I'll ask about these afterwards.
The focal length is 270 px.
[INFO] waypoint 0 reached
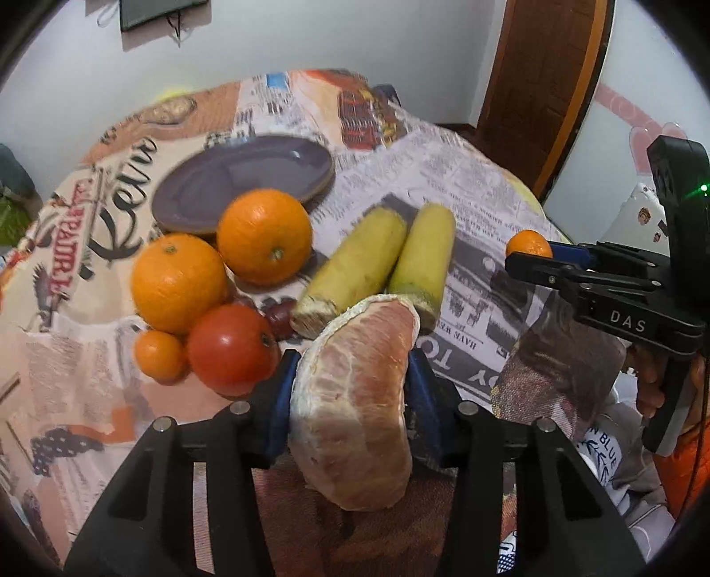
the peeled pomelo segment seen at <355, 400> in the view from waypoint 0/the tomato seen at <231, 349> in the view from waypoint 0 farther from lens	the tomato
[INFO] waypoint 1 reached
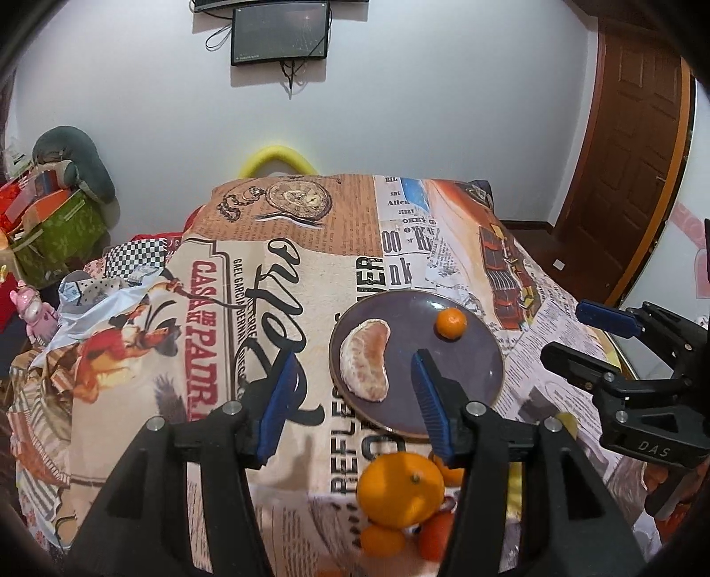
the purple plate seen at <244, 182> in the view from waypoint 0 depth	25.1 cm
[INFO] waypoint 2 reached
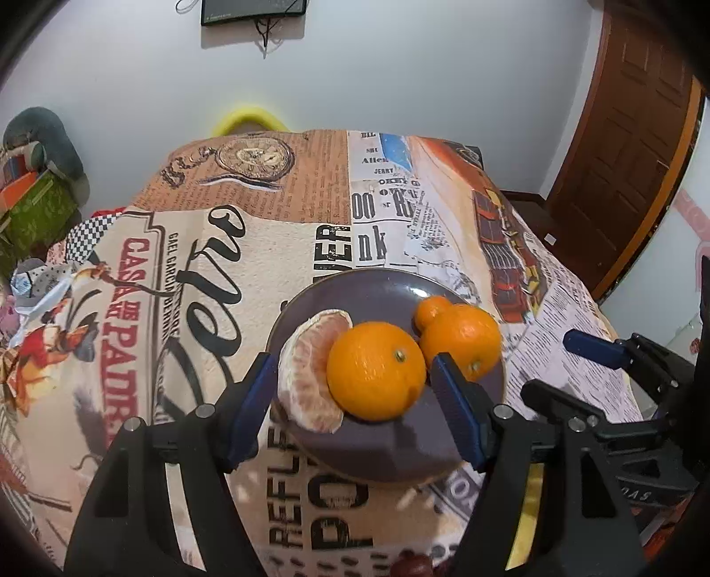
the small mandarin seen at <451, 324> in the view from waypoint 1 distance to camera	29.7 cm
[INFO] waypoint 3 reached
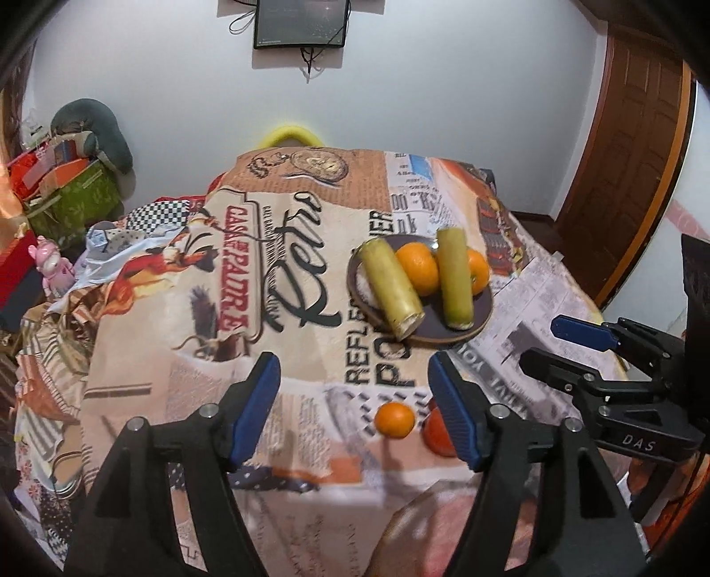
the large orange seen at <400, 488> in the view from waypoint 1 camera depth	14.7 cm
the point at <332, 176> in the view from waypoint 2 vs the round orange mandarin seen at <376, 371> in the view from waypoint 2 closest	the round orange mandarin seen at <376, 371> in the view from waypoint 2
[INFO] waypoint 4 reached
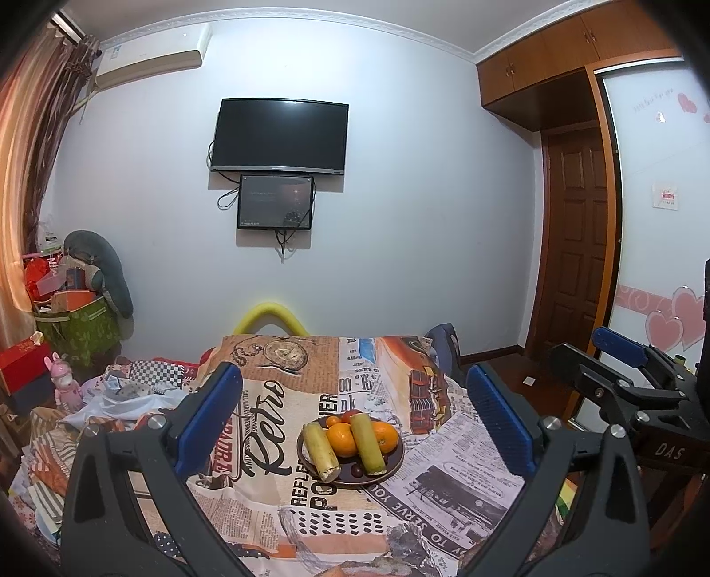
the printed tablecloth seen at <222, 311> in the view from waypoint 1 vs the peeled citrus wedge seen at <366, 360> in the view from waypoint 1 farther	the printed tablecloth
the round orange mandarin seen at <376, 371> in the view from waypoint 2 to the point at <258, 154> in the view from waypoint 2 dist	39.2 cm
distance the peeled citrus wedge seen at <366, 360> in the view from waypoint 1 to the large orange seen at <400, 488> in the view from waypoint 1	12.8 cm
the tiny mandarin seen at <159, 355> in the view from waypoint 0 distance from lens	11.9 cm
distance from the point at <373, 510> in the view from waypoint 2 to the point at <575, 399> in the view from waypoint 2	14.3 cm
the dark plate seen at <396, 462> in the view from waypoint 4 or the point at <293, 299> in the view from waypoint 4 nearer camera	the dark plate seen at <396, 462> in the view from waypoint 4
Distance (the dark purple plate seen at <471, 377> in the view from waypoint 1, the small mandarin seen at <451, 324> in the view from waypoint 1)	6.6 cm
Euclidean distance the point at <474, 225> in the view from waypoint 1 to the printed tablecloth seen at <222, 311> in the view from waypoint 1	45.8 cm
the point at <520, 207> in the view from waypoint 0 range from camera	27.4 cm
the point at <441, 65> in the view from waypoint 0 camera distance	130.6 cm
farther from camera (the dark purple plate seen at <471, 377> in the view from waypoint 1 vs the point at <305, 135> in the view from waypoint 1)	the point at <305, 135> in the view from waypoint 1
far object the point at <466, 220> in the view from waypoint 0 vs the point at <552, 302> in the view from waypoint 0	the point at <466, 220> in the view from waypoint 0
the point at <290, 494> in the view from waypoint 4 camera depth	31.8 cm
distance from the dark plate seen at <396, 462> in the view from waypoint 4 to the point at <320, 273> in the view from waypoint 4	122.0 cm
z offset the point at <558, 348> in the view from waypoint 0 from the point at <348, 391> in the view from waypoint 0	8.0 cm
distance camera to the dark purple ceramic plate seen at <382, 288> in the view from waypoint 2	25.7 cm
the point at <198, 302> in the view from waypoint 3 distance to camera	26.8 cm
